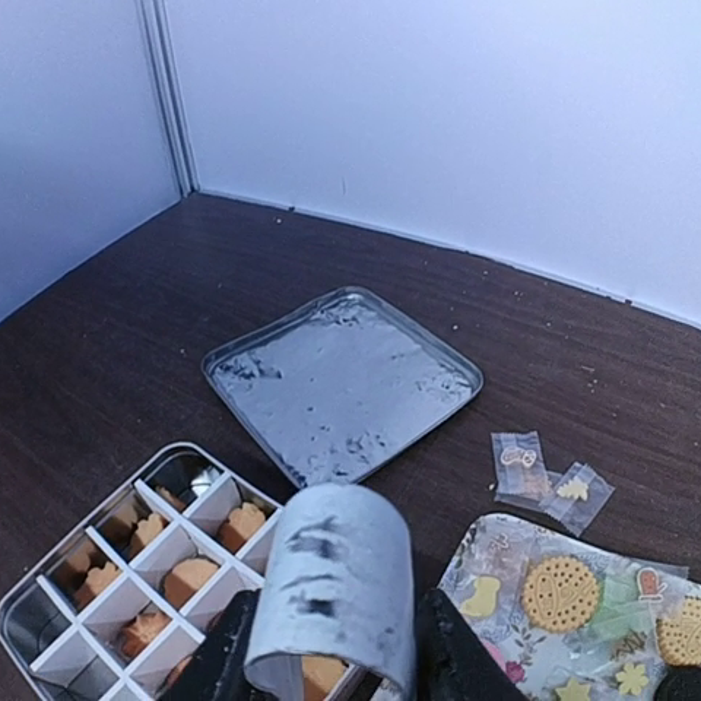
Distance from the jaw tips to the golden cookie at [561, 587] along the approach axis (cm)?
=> ~11.1 cm
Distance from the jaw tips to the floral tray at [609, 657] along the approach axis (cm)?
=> ~6.8 cm
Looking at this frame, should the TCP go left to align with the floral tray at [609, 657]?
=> No
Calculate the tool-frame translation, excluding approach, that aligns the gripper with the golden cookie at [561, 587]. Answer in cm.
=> Right by 13.5 cm, down by 14.6 cm
